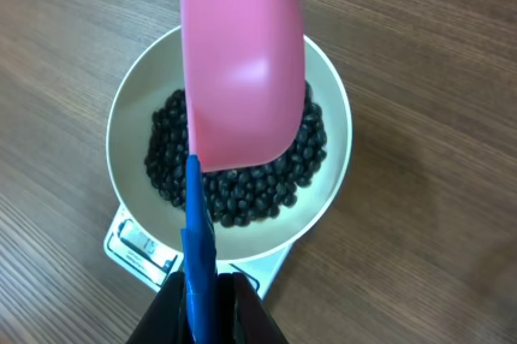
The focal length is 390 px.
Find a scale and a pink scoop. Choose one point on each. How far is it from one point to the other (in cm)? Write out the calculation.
Scale: pixel (146, 258), depth ~ 35.3 cm
Pink scoop: pixel (242, 21), depth ~ 12.9 cm
Offset across the image ~ 15.7 cm
Depth offset = 35.3 - 12.9 = 22.4 cm
Total distance = sqrt(offset across the image**2 + depth offset**2) = sqrt(15.7**2 + 22.4**2) = 27.4 cm
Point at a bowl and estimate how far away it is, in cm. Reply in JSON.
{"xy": [154, 78], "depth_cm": 30.3}
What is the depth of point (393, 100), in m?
0.32
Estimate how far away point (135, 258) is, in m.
0.36
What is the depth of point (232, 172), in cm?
30.2
